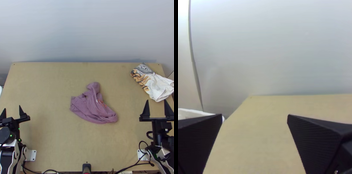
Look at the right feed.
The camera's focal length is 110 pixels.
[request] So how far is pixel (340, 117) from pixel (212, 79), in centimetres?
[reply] Approximately 68.7 centimetres
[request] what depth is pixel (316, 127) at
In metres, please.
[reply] Approximately 0.065 metres
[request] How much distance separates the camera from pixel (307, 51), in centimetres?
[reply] Approximately 50.8 centimetres
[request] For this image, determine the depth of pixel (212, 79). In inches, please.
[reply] Approximately 25.5 inches
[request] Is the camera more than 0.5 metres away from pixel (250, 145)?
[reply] No
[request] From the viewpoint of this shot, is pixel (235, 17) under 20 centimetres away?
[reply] No
